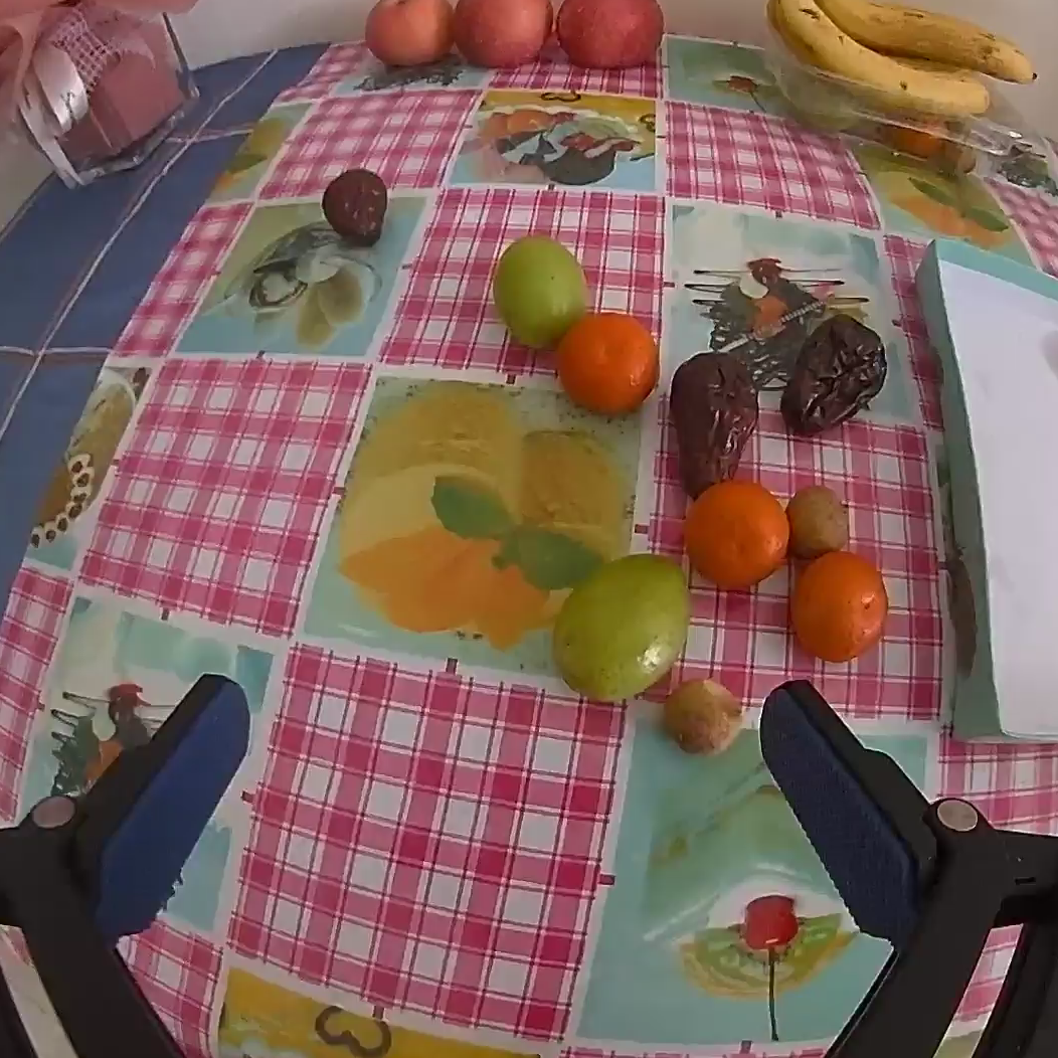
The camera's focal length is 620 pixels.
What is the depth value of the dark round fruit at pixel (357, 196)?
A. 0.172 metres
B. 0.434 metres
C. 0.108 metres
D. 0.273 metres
D.

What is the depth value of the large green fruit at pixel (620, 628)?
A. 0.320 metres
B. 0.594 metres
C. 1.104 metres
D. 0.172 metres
D.

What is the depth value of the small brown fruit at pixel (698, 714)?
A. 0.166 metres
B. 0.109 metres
A.

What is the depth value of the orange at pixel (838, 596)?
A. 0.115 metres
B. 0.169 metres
B.

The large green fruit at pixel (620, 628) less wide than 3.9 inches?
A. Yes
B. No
A.

